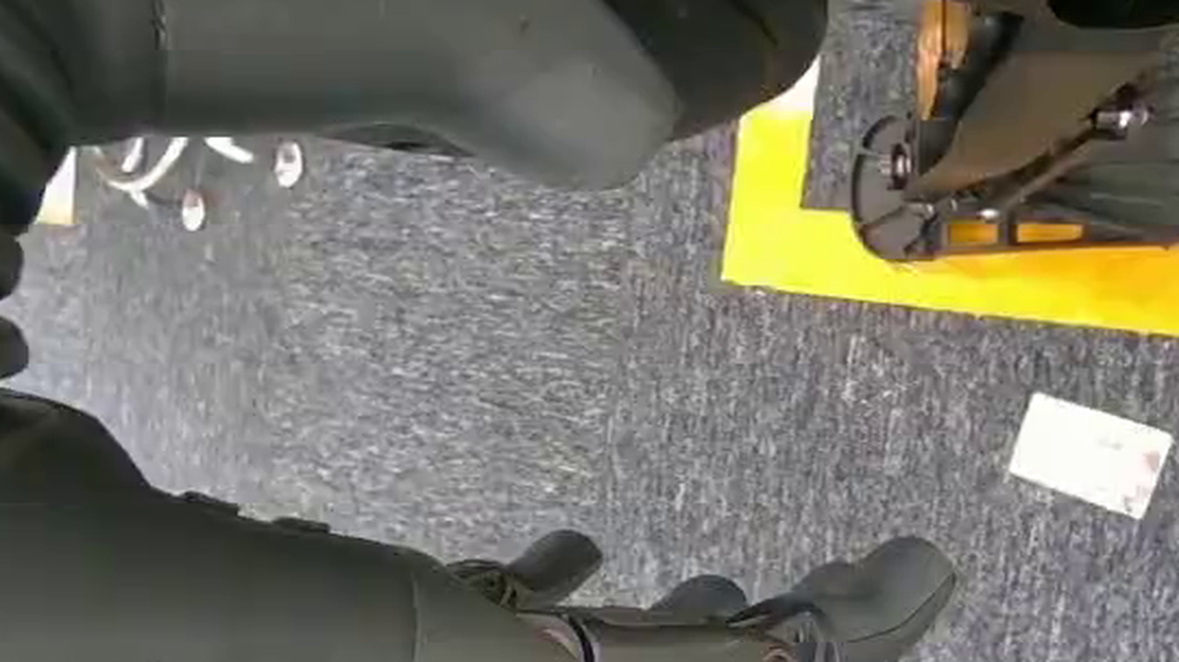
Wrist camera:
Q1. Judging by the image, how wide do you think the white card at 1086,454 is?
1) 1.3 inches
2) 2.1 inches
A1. 2

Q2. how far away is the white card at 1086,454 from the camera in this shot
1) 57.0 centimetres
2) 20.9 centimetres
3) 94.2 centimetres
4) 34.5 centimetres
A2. 1

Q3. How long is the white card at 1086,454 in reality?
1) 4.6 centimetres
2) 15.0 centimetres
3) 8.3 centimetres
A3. 3

